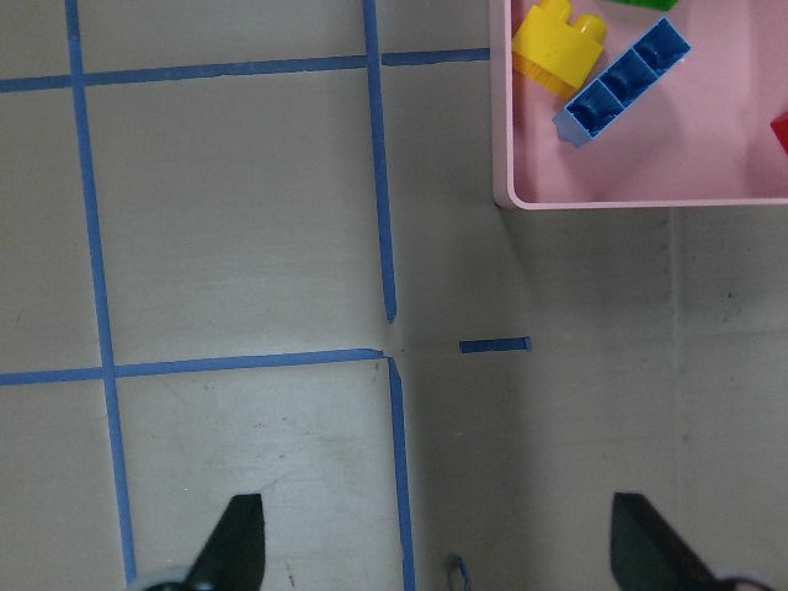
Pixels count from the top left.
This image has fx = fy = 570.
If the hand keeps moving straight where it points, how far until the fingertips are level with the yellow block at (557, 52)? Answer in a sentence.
The approach-axis offset between the TCP and the yellow block at (557, 52) is 29.7 centimeters.
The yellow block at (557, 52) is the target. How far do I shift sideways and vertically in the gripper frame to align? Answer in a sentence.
In the end effector's frame, pointing the fingers straight at the yellow block at (557, 52) calls for a shift of 10.6 centimeters to the right and 21.1 centimeters up.
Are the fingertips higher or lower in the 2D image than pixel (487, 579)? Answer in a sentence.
The fingertips are higher in the 2D image.
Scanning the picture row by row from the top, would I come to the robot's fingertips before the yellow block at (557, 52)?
No.
